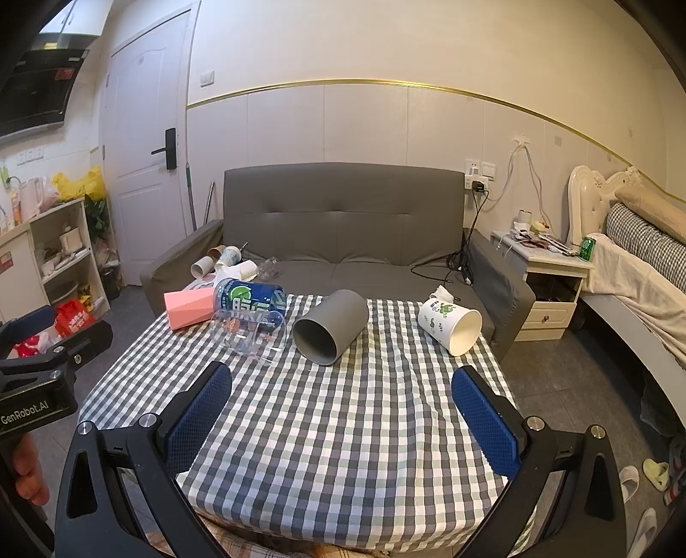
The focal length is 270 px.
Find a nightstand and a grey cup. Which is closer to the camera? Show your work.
Nightstand: at (551, 314), depth ≈ 102.3 cm
Grey cup: at (320, 340), depth ≈ 37.1 cm
Depths: 37.1 < 102.3
Closer to the camera: grey cup
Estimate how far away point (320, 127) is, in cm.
108.2
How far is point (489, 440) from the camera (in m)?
0.069
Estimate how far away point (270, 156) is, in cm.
115.9
